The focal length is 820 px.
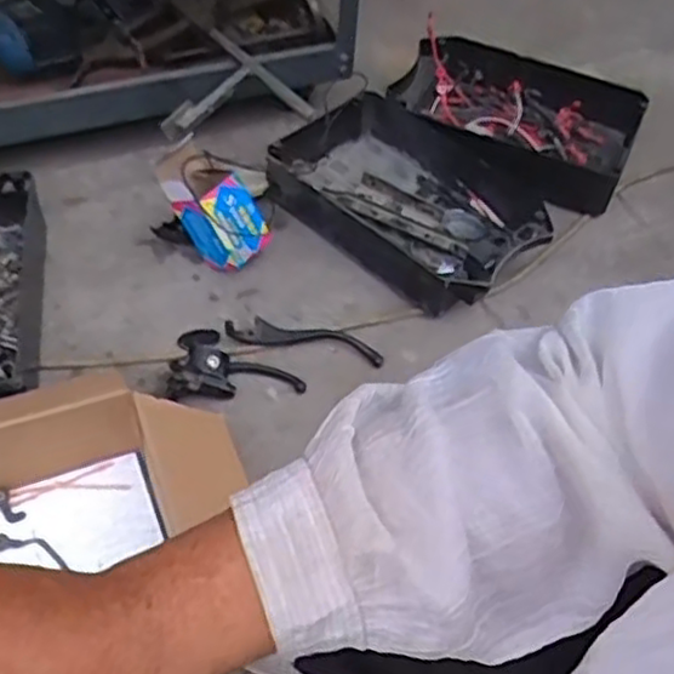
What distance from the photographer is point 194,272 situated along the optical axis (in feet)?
3.560

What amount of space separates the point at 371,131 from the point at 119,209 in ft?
1.293

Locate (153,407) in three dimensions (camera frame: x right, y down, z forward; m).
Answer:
(-0.182, 0.070, 0.818)

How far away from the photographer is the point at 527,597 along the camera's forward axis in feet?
1.068

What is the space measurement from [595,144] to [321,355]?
2.054ft

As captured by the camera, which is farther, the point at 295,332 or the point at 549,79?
the point at 549,79

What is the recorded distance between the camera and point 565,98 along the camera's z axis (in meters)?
1.341

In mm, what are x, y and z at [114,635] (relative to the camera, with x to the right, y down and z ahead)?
(-69, 93, 254)

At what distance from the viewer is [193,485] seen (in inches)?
31.67

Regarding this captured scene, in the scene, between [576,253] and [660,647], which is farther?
[576,253]

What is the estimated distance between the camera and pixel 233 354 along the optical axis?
1001 millimetres

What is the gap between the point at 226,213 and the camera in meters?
1.032

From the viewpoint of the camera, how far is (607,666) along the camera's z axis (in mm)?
318

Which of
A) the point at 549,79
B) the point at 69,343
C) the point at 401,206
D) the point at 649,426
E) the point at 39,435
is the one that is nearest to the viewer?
the point at 649,426

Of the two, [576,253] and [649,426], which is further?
[576,253]

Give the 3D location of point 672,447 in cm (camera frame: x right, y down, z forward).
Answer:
(11.5, 3.8, 27.5)

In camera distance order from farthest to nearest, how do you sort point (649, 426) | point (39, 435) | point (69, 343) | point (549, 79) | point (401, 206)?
1. point (549, 79)
2. point (401, 206)
3. point (69, 343)
4. point (39, 435)
5. point (649, 426)

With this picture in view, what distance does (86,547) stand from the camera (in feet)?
2.736

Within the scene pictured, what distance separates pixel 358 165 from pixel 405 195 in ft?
0.335

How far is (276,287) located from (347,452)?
80.2 cm

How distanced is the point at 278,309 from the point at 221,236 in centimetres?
11.6

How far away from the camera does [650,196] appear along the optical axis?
4.244 feet

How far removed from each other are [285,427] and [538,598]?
0.656 metres
